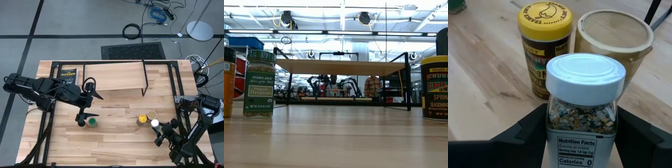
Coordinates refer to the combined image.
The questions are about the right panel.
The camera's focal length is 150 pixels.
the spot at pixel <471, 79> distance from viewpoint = 228 millimeters.
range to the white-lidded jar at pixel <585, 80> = 70 millimeters.
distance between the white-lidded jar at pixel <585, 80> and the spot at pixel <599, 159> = 50 millimeters.
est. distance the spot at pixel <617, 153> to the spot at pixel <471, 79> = 222 millimeters.
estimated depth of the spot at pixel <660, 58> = 260 millimeters.
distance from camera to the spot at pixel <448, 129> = 181 millimeters.
